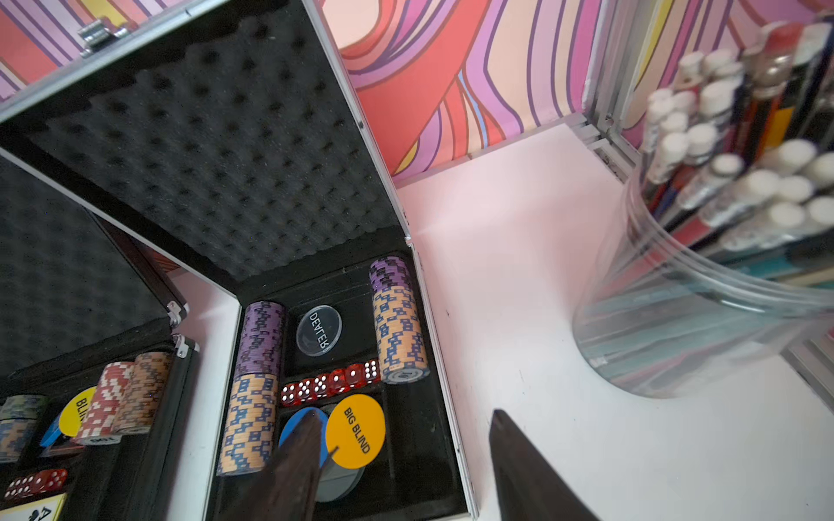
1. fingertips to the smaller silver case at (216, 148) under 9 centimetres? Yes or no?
no
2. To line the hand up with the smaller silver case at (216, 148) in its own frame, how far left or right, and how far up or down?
14.6 centimetres to the left / 6.0 centimetres up
